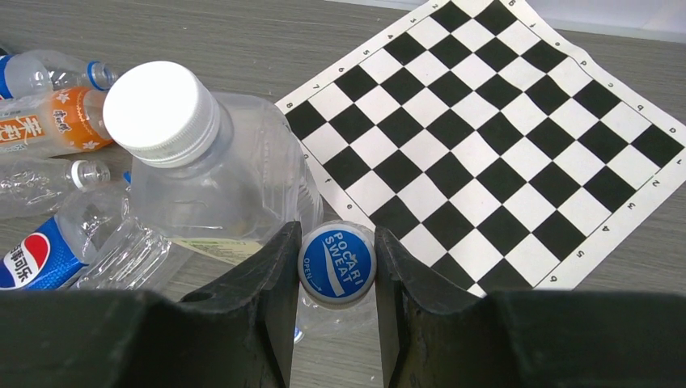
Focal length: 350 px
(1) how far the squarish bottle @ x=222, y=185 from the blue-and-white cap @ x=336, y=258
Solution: ~67 mm
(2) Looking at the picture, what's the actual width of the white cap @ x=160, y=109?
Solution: Close to 42 mm.
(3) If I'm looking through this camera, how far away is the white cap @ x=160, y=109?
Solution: Somewhere near 131 mm.
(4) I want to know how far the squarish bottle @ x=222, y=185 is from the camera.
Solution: The depth is 159 mm.
